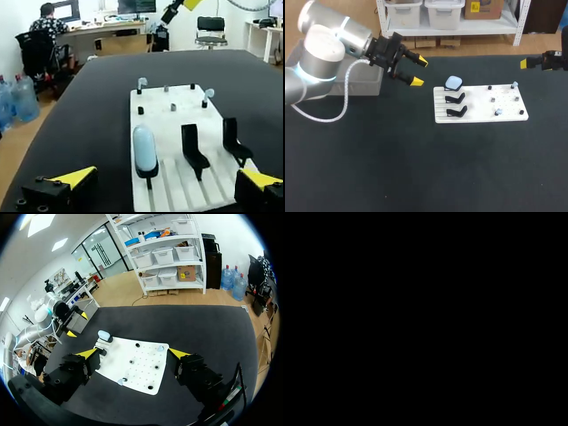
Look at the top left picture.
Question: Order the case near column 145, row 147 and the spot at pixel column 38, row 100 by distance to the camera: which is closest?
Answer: The case near column 145, row 147

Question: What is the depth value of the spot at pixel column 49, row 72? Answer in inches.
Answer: Approximately 77.5 in

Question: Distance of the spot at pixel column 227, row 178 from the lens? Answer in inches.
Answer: Approximately 7.9 in

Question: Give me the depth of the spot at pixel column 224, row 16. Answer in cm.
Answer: Approximately 255.7 cm

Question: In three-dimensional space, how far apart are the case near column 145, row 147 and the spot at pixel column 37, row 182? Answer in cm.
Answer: Approximately 13.5 cm

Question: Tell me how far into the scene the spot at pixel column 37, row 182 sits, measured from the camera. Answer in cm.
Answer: Approximately 7.6 cm

